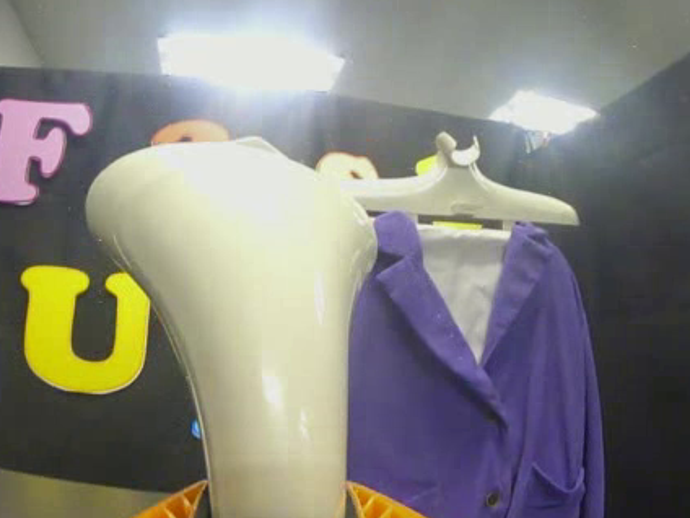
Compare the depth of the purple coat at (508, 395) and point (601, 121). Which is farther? It would be point (601, 121).
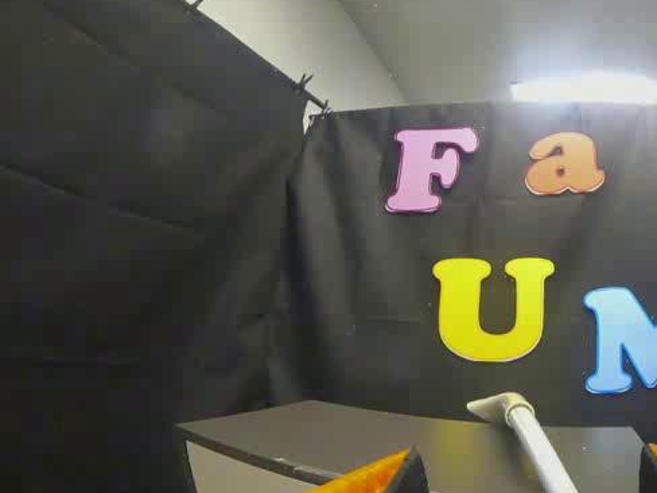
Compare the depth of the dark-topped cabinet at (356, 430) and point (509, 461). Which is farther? It would be the dark-topped cabinet at (356, 430).
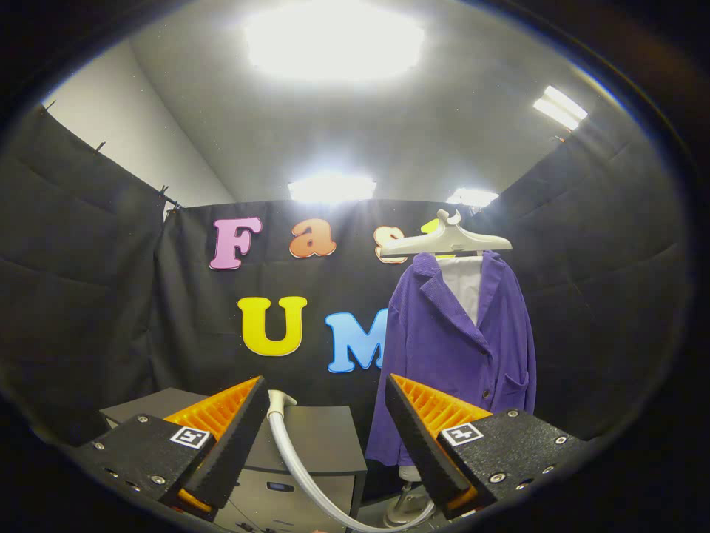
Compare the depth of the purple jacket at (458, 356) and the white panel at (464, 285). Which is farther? It would be the white panel.
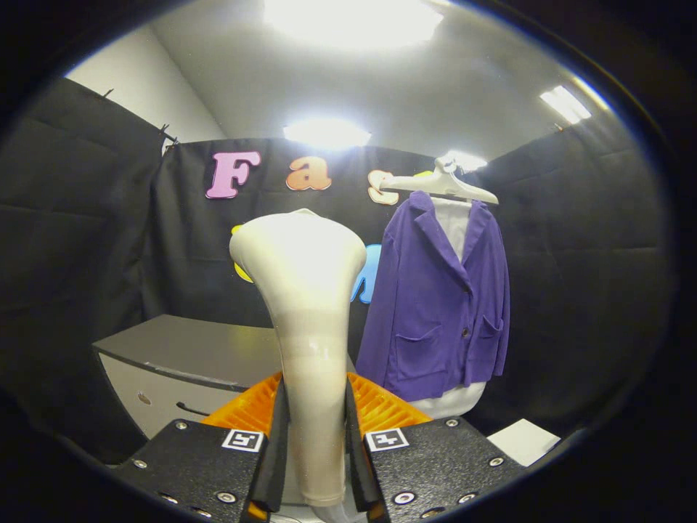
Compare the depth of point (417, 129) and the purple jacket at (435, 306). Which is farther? It would be point (417, 129).
